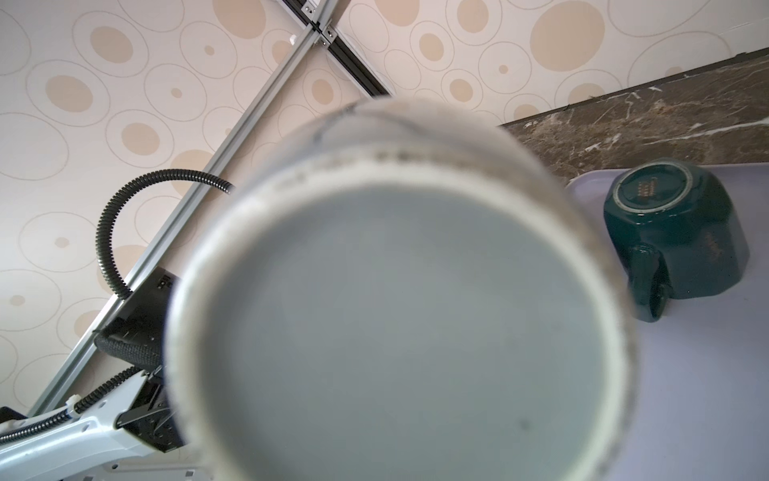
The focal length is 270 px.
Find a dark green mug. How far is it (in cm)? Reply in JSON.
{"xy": [674, 227], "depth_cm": 20.2}
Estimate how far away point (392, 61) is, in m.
0.664
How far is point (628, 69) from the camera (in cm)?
41.9
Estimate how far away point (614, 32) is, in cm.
39.4
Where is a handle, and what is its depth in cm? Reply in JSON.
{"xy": [650, 287], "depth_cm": 22.4}
